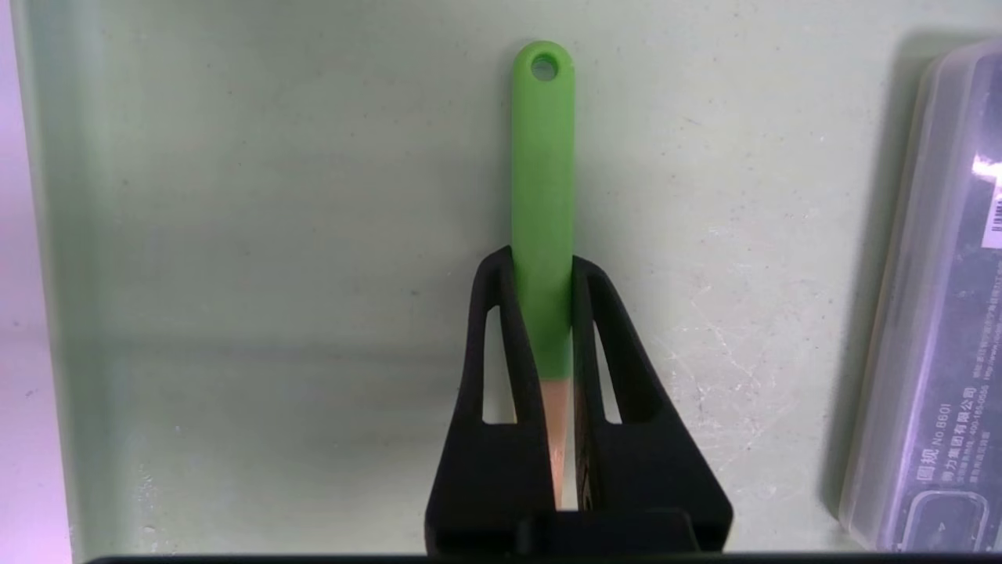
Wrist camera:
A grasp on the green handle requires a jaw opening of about 0.6in.
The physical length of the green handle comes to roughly 3.0in.
